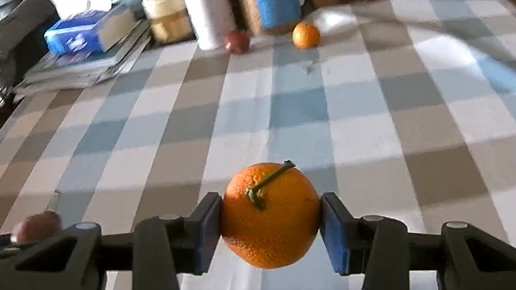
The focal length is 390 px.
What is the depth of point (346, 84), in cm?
43.5
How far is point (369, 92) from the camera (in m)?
0.414
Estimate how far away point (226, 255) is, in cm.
28.5
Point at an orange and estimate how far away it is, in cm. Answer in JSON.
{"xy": [270, 215], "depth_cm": 12.1}
